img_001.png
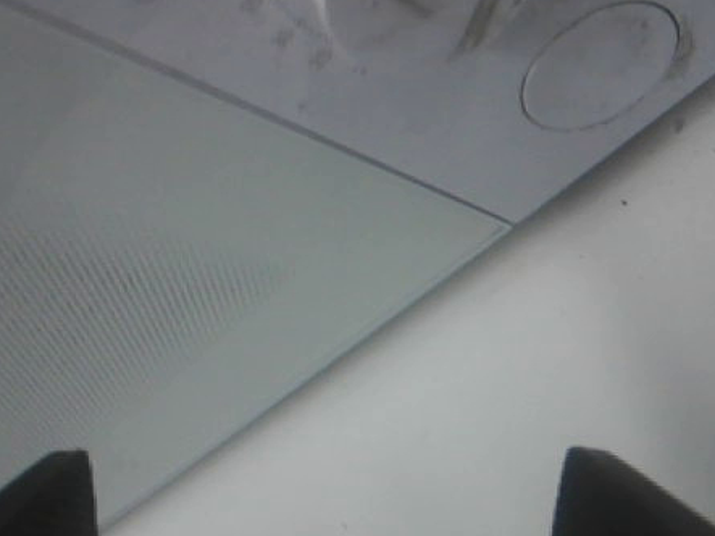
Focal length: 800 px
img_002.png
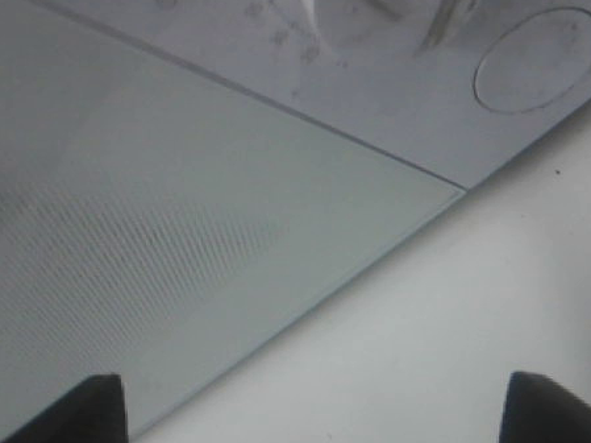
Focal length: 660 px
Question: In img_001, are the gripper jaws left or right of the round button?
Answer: Left

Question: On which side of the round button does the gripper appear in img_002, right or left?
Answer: Left

